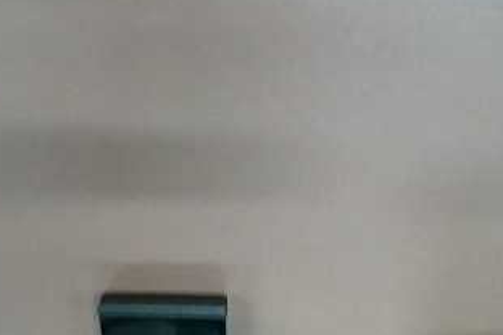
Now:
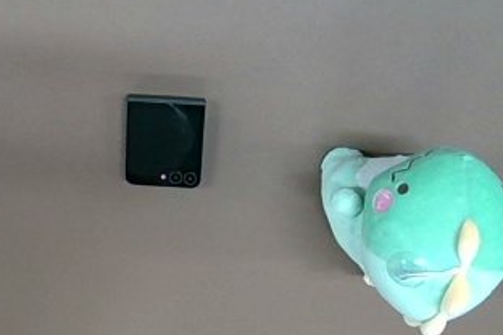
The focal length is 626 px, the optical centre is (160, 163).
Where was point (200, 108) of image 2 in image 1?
[218, 320]
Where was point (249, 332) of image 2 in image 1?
out of view
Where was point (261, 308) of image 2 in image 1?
out of view
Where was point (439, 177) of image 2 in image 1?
out of view
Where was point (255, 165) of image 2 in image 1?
out of view
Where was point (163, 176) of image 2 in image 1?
out of view
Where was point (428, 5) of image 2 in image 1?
out of view
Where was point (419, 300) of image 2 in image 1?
out of view
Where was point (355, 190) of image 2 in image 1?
out of view
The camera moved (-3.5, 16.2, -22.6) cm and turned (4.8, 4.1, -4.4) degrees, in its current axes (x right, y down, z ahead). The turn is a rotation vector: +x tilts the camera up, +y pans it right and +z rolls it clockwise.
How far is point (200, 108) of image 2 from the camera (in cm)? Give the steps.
In image 1: (218, 320)
Lens distortion: small
Corrected for the turn = (218, 320) rotated by (-4.8, -4.1, 4.4) degrees = (159, 379)
Parallax in y = 379 − 108 = 271 px
Pixels from centre = 379 − 163 = 216 px
Depth = (focal length × move down − pixels from centre × move ahead) ÷ parallax = (626 × 16.2 − 216 × (-22.6)) ÷ 271 = (10141.2 − (-4881.6)) ÷ 271 = 15022.8 ÷ 271 = 55.4 cm
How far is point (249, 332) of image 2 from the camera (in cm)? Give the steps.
In image 1: out of view, so can't triangulate
Depth by eye ≈ 63.2 cm
